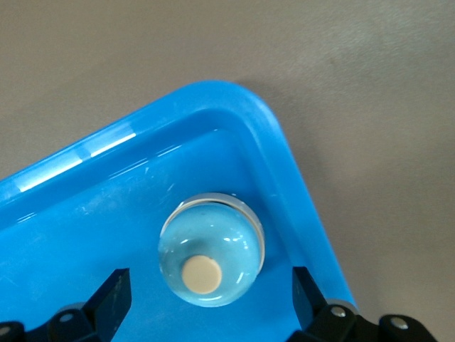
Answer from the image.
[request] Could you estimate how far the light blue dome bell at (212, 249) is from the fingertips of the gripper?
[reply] Around 3.3 centimetres to the light blue dome bell at (212, 249).
